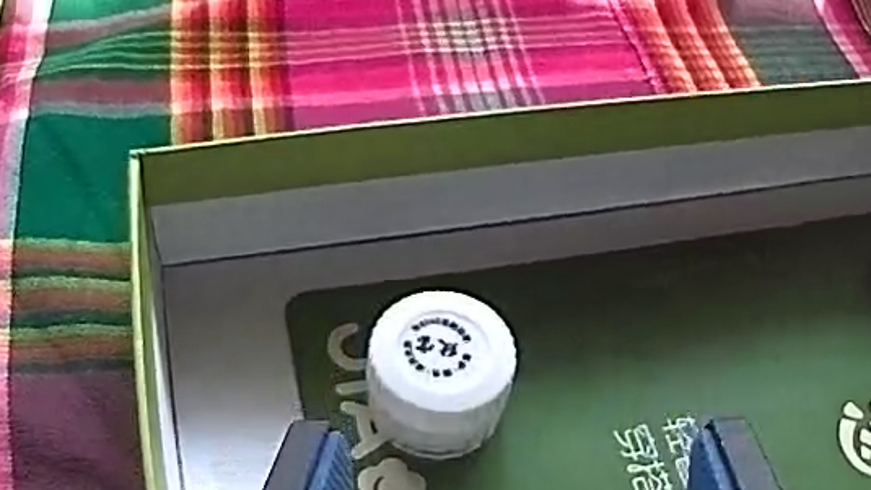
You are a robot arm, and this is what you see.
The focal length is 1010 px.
Q1. To slide the shallow box lid toward the centre of the photo, which side of it should you push on, left or right?
A1. Right

Q2. Counting pixel columns from the left edge, does the shallow box lid come after the middle column?
A2. Yes

Q3. If pixels are streamed from the bottom row upward, does the white bottle cap at 443,373 arrive after the shallow box lid?
A3. No

